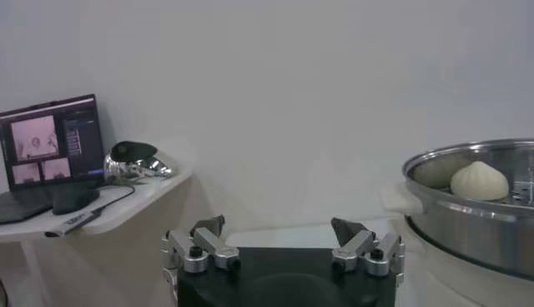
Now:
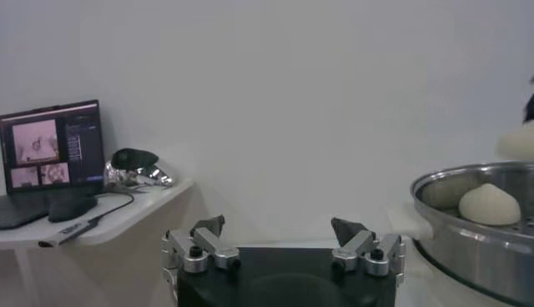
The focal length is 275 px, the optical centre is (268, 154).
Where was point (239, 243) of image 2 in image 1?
[239, 230]
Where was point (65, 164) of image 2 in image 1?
[65, 159]
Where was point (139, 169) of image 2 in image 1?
[139, 161]
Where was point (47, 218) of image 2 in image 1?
[51, 211]
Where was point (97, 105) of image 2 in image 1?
[94, 99]
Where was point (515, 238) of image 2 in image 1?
[496, 207]
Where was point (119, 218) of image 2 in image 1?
[122, 208]
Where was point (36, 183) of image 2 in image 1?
[38, 178]
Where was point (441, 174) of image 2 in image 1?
[432, 154]
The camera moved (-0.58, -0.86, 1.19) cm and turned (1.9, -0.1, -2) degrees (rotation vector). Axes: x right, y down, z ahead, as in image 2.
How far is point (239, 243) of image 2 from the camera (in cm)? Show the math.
In image 1: (239, 230)
Lens distortion: small
Corrected for the turn = (239, 230) rotated by (-1.9, 0.1, 2) degrees = (236, 239)
Shift in y = 239 − 243 = -4 px, too small to triangulate
Depth ≈ 78.6 cm
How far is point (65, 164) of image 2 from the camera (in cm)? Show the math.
In image 1: (65, 159)
Lens distortion: small
Corrected for the turn = (65, 159) rotated by (-1.9, 0.1, 2) degrees = (65, 161)
Shift in y = 161 − 164 = -3 px, too small to triangulate
Depth ≈ 79.5 cm
